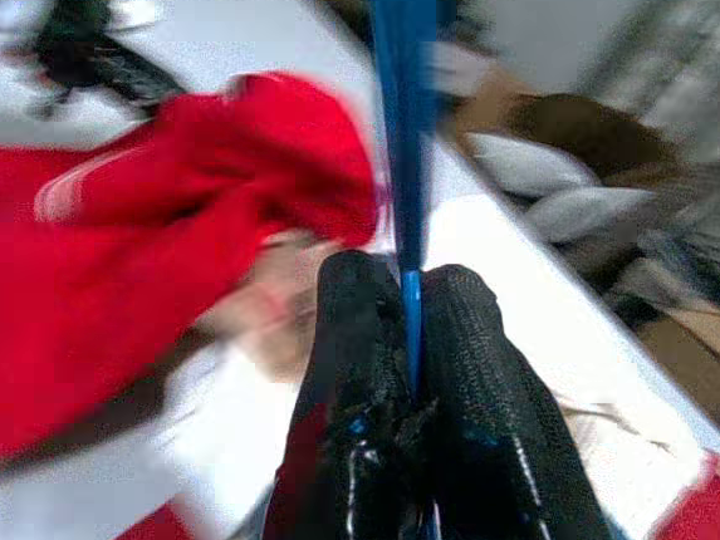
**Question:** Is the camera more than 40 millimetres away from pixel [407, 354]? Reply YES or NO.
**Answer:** YES.

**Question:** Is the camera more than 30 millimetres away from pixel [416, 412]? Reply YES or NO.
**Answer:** YES.

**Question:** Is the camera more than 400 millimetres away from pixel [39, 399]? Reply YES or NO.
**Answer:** NO.

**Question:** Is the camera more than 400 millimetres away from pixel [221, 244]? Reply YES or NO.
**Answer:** NO.

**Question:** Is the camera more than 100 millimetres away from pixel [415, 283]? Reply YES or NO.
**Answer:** NO.

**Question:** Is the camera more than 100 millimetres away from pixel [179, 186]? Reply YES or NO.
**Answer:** YES.

